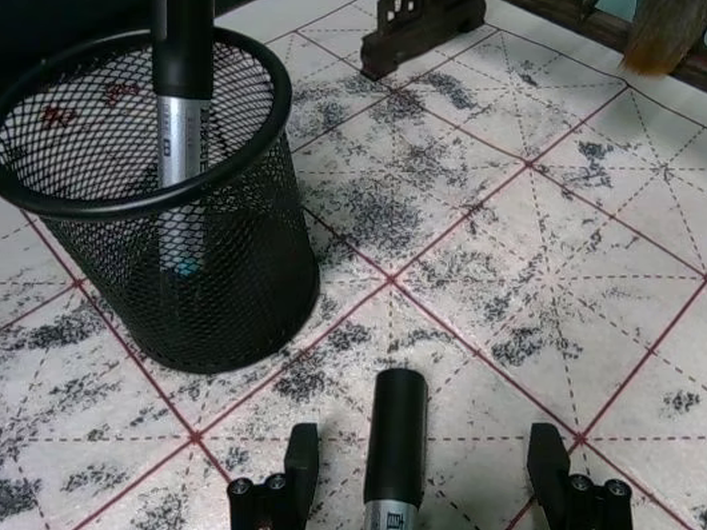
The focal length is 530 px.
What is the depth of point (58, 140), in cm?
17.7
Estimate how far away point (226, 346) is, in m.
0.193
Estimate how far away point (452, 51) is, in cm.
33.7
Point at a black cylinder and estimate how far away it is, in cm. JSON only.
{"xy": [398, 426], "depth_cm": 17.6}
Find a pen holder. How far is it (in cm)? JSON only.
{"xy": [70, 136], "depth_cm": 18.3}
